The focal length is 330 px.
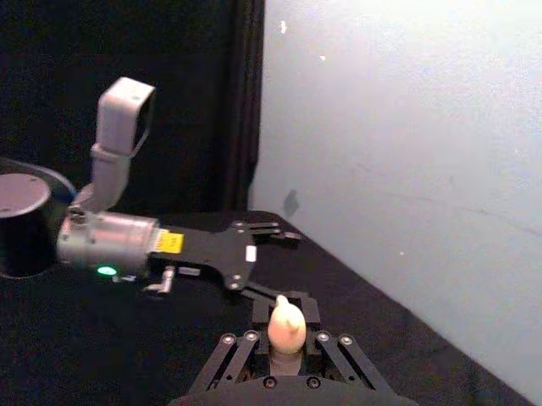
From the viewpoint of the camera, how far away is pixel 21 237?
0.899ft

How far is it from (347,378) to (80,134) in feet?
2.81

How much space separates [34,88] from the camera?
72.7 centimetres

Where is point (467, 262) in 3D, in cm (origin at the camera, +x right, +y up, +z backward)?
(25.3, -7.6, -42.2)

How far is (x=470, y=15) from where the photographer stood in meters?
0.41

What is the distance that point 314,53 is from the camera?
27.16 inches

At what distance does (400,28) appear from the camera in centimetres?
49.7

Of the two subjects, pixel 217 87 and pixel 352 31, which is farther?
pixel 217 87

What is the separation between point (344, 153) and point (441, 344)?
1.145 ft

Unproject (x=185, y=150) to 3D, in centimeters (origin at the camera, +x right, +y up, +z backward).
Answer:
(-22.7, 14.3, -90.8)

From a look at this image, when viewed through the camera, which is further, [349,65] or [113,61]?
[113,61]

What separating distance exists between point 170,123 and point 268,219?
361 millimetres

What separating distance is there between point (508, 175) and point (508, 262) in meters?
0.10

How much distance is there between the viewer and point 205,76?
87.4 centimetres

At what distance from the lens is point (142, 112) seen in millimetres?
226

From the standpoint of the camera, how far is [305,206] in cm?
75.0

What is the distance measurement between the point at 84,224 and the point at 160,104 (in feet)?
2.08

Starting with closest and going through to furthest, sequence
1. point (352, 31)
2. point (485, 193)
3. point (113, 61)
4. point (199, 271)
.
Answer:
point (199, 271) < point (485, 193) < point (352, 31) < point (113, 61)

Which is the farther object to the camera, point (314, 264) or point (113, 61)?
point (113, 61)

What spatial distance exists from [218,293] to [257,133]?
1.817 ft

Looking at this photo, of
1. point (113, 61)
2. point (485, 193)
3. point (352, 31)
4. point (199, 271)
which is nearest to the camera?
point (199, 271)

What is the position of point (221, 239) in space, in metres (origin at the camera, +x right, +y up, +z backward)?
(-0.047, -0.036, -0.331)

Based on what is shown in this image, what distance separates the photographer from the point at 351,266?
0.62 metres
